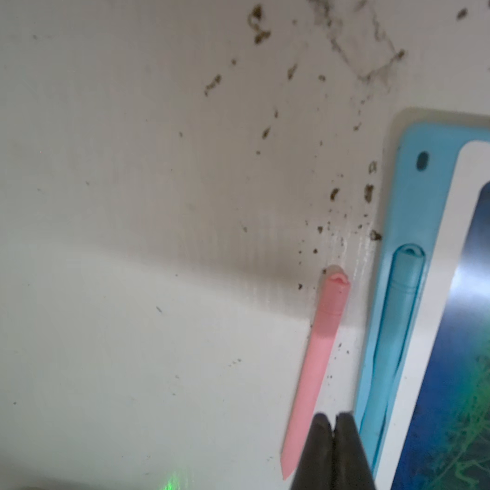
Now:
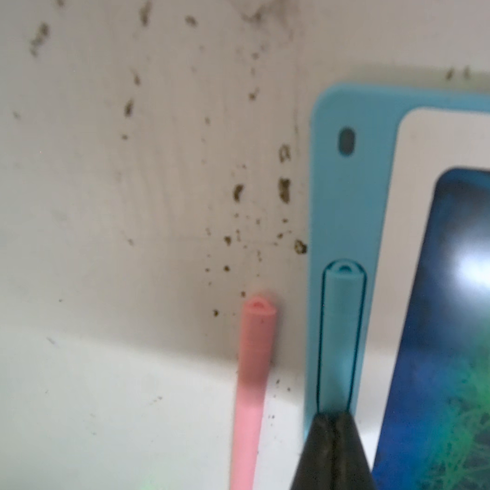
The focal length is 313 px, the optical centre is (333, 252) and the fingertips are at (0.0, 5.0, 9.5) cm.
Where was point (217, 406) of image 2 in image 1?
[286, 368]
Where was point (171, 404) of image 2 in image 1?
[248, 368]
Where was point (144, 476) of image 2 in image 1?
[208, 433]
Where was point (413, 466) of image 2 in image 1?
[444, 418]
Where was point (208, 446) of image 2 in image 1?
[272, 406]
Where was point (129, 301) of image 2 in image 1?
[232, 276]
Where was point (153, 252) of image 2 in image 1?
[260, 237]
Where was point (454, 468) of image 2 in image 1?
[477, 420]
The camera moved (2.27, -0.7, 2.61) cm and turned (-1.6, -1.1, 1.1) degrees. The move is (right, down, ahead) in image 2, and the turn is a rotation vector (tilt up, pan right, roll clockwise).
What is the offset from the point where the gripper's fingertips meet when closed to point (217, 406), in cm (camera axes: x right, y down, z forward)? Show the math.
In image 1: (286, 368)
Lens distortion: small
Without the rotation = (286, 368) rotated by (1.6, 1.1, -1.1) degrees = (295, 359)
Disparity in x = 295 − 217 = 78 px
Pixels from centre = 295 − 333 = -38 px
Depth = (focal length × move right − pixels from centre × move ahead) ÷ disparity = (313 × 2.27 − (-38) × 2.61) ÷ 78 = (710.51 − (-99.18)) ÷ 78 = 809.69 ÷ 78 = 10.4 cm
Right of the camera ≈ -3.9 cm
Down from the camera ≈ 4.8 cm
Offset = (right, down, depth) − fingertips = (-3.9, 4.8, 10.4) − (0.0, 5.0, 9.5) = (-3.9, -0.2, 0.9) cm
Between the fingers? maybe
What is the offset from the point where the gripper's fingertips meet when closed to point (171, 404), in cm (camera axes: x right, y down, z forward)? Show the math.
In image 1: (248, 368)
Lens distortion: small
Without the rotation = (248, 368) rotated by (1.6, 1.1, -1.1) degrees = (257, 359)
Disparity in x = 257 − 171 = 86 px
Pixels from centre = 257 − 333 = -76 px
Depth = (focal length × move right − pixels from centre × move ahead) ÷ disparity = (313 × 2.27 − (-76) × 2.61) ÷ 86 = (710.51 − (-198.36)) ÷ 86 = 908.87 ÷ 86 = 10.6 cm
Right of the camera ≈ -5.5 cm
Down from the camera ≈ 4.8 cm
Offset = (right, down, depth) − fingertips = (-5.5, 4.8, 10.6) − (0.0, 5.0, 9.5) = (-5.5, -0.2, 1.1) cm
Between the fingers? no
